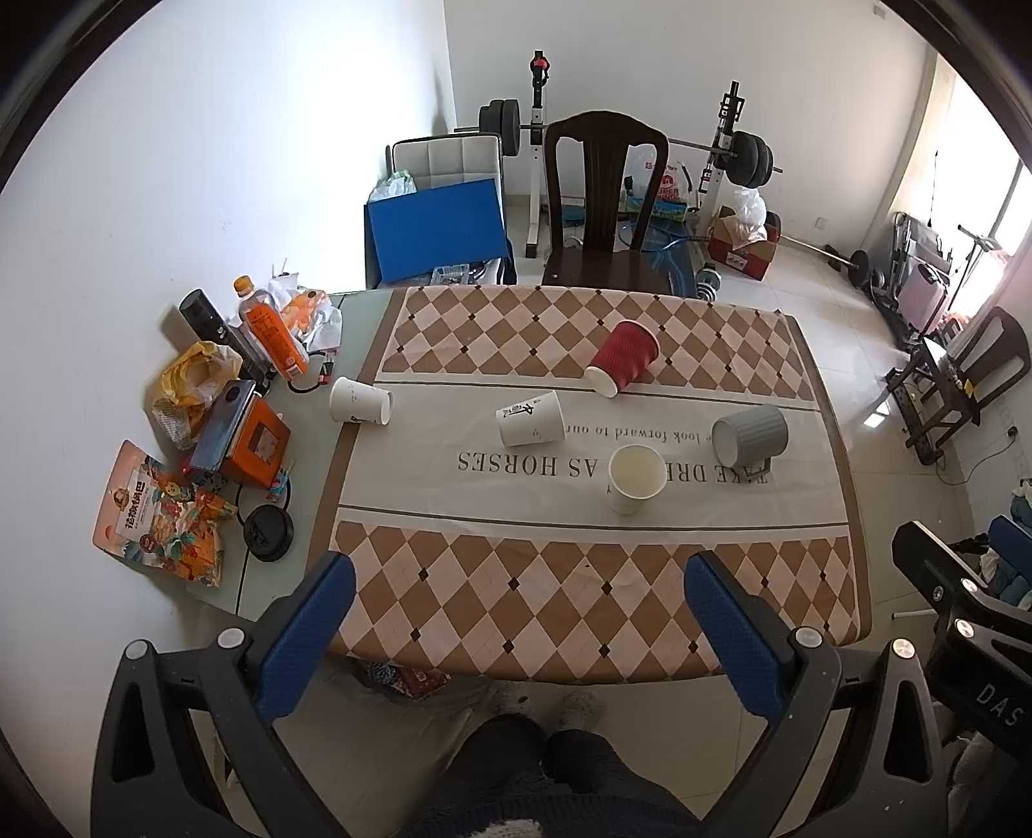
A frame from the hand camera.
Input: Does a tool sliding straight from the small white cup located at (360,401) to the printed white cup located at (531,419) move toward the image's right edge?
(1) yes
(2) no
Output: 1
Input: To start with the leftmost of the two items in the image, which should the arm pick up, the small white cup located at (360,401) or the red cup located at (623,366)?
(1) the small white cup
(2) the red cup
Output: 1
